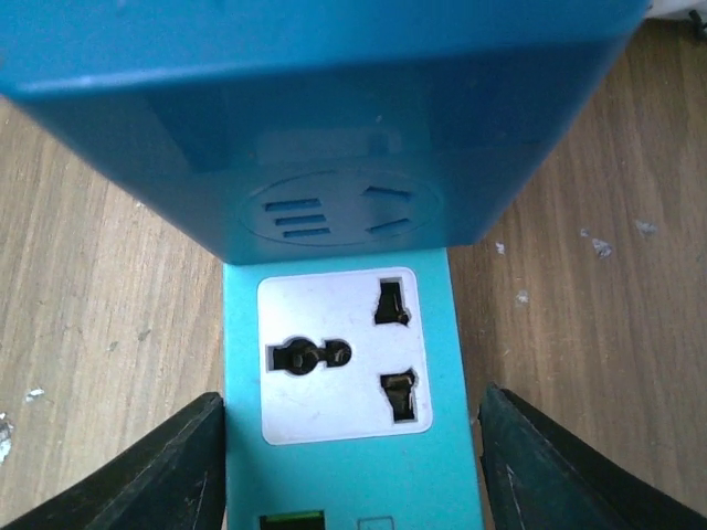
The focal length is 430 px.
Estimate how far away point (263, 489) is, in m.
0.08
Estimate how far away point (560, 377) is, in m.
0.12
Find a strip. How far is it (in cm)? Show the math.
Location: (343, 486)
Edge pixels: (226, 406), (464, 389)
Size in the image = sqrt((464 - 226)^2 + (406 - 389)^2) = 239 px
Real size: about 4.7 cm
Distance = focal length * real size / size in the image = 430 * 4.7 / 239 = 8.5 cm
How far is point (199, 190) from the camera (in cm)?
5.6
